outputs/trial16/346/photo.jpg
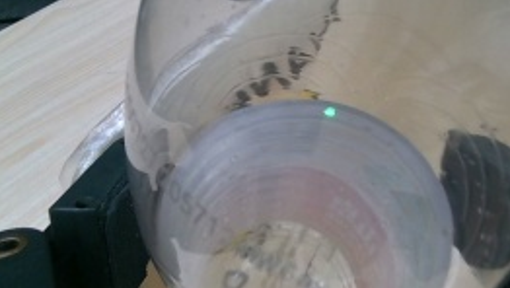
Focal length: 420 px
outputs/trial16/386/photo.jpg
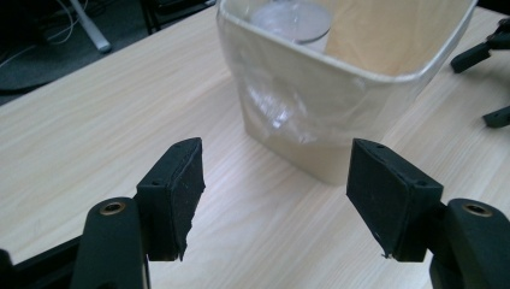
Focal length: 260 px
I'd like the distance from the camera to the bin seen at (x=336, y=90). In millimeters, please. approx. 160 millimetres
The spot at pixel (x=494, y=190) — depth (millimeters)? approx. 255 millimetres
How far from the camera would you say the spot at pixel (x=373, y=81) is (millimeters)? approx. 146 millimetres
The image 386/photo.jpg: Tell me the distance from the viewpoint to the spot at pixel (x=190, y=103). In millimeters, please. approx. 343 millimetres
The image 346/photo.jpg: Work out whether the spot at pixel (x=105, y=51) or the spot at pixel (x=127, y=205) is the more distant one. the spot at pixel (x=105, y=51)
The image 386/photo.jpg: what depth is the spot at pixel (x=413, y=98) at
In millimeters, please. approx. 172 millimetres
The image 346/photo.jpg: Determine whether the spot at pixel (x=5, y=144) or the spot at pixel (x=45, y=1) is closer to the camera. the spot at pixel (x=5, y=144)
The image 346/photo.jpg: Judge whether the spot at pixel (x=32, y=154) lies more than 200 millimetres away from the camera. yes
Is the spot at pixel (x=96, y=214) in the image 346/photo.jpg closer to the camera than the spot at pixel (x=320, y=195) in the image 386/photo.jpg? yes
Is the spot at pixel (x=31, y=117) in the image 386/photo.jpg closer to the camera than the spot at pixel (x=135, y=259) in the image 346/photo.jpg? no
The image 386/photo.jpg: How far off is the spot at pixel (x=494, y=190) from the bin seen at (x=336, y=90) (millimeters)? approx. 223 millimetres
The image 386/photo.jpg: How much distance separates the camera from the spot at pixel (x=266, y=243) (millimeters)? approx. 236 millimetres
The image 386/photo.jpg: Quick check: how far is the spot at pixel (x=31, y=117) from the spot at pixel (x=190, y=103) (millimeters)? approx. 213 millimetres
